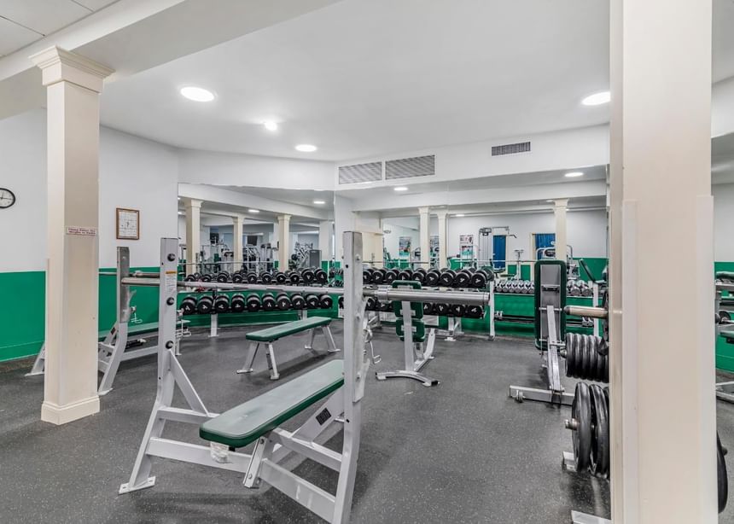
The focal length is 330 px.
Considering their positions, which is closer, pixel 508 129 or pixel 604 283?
pixel 604 283

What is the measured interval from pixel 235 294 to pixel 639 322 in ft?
15.0

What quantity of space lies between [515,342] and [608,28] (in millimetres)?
3218

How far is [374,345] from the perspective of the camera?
4.02 m

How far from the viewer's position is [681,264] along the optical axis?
675mm

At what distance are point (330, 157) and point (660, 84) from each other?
4.43 metres

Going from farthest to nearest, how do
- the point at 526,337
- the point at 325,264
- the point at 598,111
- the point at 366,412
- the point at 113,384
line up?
the point at 325,264
the point at 526,337
the point at 598,111
the point at 113,384
the point at 366,412

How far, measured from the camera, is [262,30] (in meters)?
2.11

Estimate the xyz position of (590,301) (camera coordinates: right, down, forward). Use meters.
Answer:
(2.87, 0.51, 4.23)

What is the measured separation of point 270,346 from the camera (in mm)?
3025

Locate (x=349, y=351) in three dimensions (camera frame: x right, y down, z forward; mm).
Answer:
(-65, 332, 1225)

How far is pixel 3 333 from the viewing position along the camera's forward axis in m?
3.11

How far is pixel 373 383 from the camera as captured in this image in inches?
110

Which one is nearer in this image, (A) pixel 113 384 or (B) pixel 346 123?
(A) pixel 113 384

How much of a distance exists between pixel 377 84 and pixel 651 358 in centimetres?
274

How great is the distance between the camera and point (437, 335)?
177 inches

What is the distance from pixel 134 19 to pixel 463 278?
3.65 meters

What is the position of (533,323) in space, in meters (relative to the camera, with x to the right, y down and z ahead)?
(2.09, 0.77, 4.15)

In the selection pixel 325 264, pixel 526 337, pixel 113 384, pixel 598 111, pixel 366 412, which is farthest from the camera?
pixel 325 264

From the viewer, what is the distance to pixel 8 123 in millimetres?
3104

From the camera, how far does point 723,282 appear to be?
2.36 meters

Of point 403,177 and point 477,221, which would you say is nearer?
point 403,177

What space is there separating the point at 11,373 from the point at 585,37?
17.4 ft
